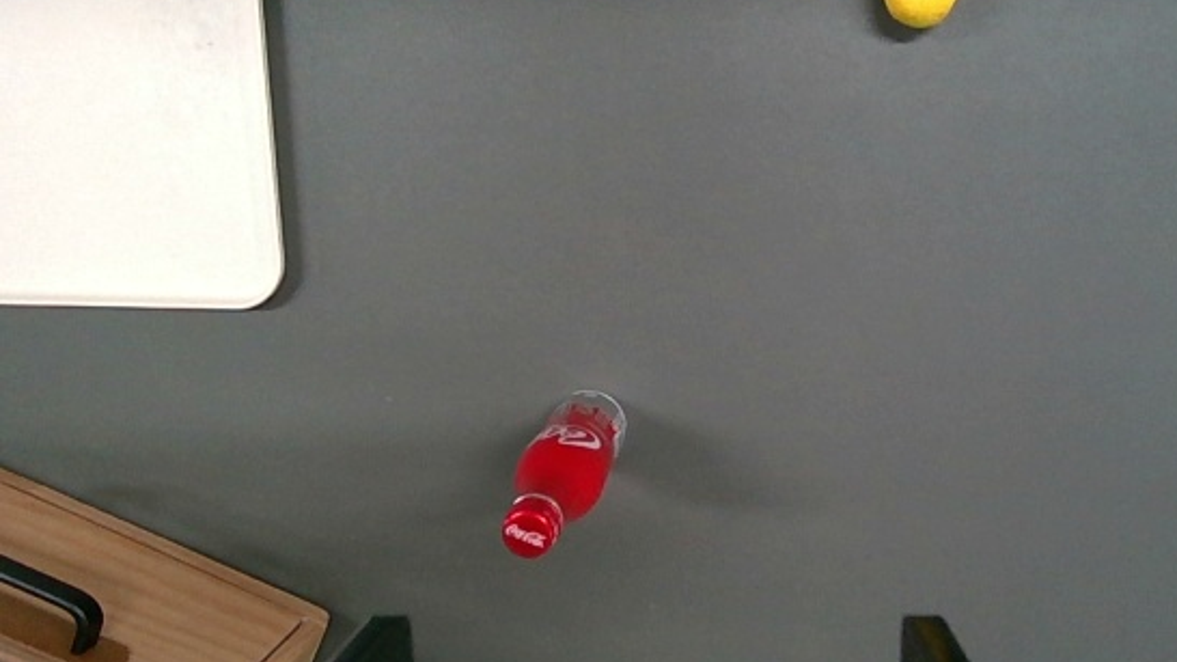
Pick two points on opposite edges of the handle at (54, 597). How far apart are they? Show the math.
Real size ≈ 7.3 cm
Endpoints: (15, 559), (97, 639)
Size in the image = sqrt((97 - 15)^2 + (639 - 559)^2) = 115 px
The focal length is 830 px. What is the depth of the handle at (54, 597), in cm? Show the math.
Depth = focal length * real size / size in the image = 830 * 7.3 / 115 = 52.7 cm
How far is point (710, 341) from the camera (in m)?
0.59
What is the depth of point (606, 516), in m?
0.62
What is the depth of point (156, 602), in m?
0.57
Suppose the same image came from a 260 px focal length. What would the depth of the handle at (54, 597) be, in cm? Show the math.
Depth = focal length * real size / size in the image = 260 * 7.3 / 115 = 16.5 cm
